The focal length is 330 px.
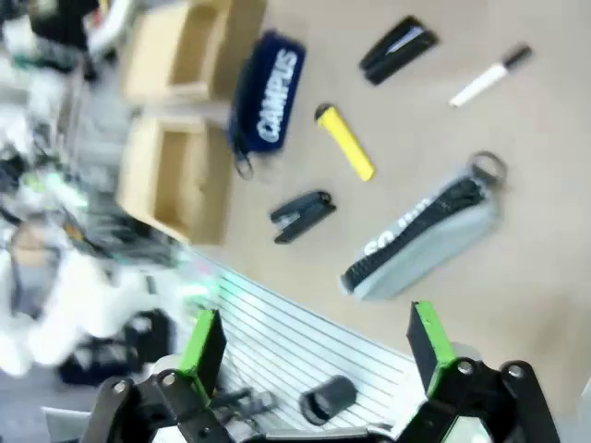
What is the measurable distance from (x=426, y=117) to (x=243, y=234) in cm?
40.5

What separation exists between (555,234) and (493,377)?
326 mm

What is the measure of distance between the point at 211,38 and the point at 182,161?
0.327m

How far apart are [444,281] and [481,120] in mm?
214

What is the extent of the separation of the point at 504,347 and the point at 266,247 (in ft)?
1.409

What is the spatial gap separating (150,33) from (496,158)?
0.863 meters

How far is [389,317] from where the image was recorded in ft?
1.485

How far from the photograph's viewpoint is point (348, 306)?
49.8cm

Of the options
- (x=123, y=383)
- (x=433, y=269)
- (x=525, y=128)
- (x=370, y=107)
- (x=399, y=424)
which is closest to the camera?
(x=123, y=383)

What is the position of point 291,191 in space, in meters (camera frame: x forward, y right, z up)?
(0.574, -0.006, 0.064)

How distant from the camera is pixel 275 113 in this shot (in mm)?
564

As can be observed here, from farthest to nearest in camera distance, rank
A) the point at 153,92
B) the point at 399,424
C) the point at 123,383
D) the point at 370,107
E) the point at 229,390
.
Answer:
the point at 229,390
the point at 153,92
the point at 399,424
the point at 370,107
the point at 123,383

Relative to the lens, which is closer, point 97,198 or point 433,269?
point 433,269

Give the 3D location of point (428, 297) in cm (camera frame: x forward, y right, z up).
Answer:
(41.6, 17.7, -9.1)

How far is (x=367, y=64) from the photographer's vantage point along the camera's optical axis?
44.3 centimetres

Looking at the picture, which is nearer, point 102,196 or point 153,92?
point 153,92

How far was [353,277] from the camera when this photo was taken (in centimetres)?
39.9

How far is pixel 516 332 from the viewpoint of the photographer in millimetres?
333

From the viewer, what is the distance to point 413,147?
1.410ft

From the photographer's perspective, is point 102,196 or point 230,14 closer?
point 230,14

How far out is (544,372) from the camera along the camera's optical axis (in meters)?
0.302

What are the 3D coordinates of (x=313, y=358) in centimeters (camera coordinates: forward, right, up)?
(72.1, 4.2, -29.4)

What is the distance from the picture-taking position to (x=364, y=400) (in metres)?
0.625
